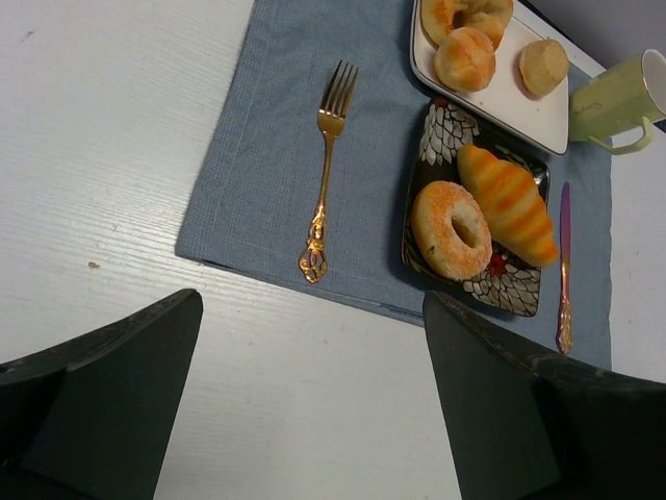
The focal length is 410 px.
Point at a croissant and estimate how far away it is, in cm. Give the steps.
Position in the image: (503, 188)
Edges: (479, 148), (545, 266)
Apparent size = sqrt((545 - 479)^2 + (266 - 148)^2) = 135 px
Physical size: about 14.5 cm
Depth = focal length * physical size / apparent size = 410 * 14.5 / 135 = 44.0 cm
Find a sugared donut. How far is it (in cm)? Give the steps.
Position in the image: (452, 233)
Edges: (428, 185), (472, 276)
Apparent size = sqrt((472 - 428)^2 + (276 - 185)^2) = 101 px
Physical size: about 9.5 cm
Depth = focal length * physical size / apparent size = 410 * 9.5 / 101 = 38.6 cm
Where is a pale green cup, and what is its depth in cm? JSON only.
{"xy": [622, 99], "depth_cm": 47.8}
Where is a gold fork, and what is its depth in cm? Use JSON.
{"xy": [336, 99], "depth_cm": 38.1}
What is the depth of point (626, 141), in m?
0.635
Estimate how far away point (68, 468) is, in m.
0.078
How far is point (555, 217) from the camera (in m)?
0.521
